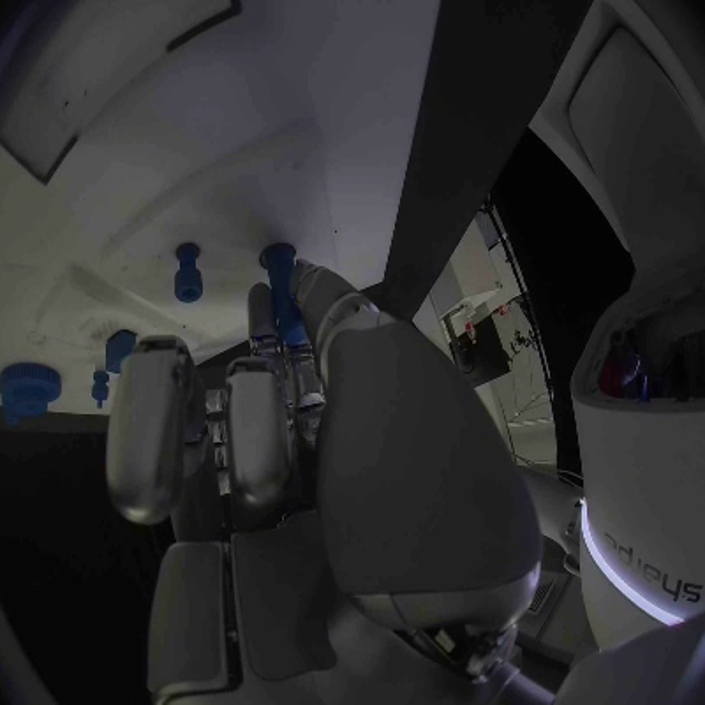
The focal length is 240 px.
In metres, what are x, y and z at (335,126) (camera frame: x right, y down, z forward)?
(-0.007, -0.073, 0.080)

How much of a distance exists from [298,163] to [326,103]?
24 millimetres

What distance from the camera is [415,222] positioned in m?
0.17

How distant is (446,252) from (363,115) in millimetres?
189

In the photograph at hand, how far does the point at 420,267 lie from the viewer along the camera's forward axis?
0.25 metres

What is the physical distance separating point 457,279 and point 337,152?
1.43 m

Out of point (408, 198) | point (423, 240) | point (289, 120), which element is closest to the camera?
point (289, 120)

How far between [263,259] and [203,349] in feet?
0.42

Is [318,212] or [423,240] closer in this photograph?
[318,212]

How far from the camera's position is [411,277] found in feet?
0.87

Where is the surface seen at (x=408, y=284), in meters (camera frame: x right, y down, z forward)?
(0.067, -0.066, 0.280)

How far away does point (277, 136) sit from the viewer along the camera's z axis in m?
0.07

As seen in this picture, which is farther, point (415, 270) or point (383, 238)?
point (415, 270)

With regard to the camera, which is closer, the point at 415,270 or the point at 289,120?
the point at 289,120

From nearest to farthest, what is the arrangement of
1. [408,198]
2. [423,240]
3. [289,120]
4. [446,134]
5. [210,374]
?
[289,120] → [446,134] → [408,198] → [423,240] → [210,374]

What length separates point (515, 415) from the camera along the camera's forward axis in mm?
3174

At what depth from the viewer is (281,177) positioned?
0.293ft

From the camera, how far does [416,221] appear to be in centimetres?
16.8

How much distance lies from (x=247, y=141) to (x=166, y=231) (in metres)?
0.05

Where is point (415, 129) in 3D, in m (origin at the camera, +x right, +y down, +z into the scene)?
(0.030, -0.087, 0.094)

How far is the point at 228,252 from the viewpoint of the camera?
0.11m

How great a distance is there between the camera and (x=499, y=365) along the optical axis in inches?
57.10

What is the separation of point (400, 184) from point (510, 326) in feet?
12.06
